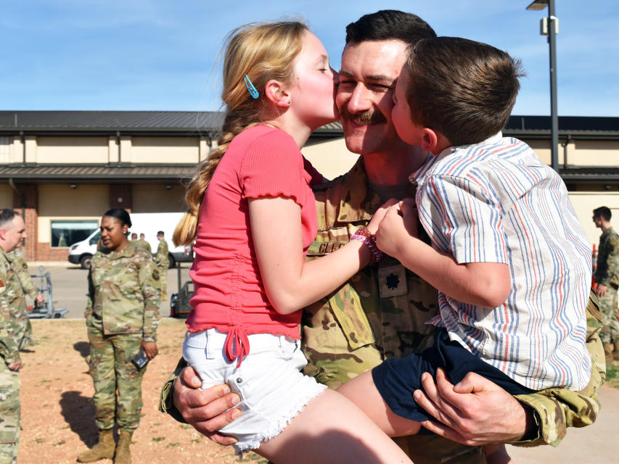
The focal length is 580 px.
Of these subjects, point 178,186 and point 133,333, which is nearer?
point 133,333

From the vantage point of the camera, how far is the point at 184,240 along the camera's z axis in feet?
7.36

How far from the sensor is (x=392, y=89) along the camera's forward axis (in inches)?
86.8

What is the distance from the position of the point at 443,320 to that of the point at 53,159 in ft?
102

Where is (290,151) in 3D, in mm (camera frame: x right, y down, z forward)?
(-60, -257, 1826)

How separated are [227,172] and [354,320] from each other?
26.1 inches

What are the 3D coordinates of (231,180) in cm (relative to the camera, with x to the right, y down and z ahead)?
(-25, -16, 184)

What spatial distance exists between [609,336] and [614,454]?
446 centimetres

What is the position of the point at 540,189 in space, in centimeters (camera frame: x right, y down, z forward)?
(68, -12, 167)

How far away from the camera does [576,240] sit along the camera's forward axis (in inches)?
67.2

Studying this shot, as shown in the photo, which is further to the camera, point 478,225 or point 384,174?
point 384,174

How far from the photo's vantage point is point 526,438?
5.42 ft

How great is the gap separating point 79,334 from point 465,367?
11808 mm

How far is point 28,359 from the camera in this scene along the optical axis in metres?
10.4

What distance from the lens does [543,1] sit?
895 cm

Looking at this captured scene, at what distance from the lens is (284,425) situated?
1.66m

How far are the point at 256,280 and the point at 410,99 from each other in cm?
74

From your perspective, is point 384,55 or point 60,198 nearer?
point 384,55

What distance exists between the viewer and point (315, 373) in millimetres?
1958

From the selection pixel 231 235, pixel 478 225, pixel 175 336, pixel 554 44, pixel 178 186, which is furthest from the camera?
pixel 178 186

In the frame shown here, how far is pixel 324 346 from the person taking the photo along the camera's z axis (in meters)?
1.96

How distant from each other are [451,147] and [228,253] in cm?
76

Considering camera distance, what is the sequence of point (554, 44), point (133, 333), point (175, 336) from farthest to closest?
point (175, 336) > point (554, 44) > point (133, 333)
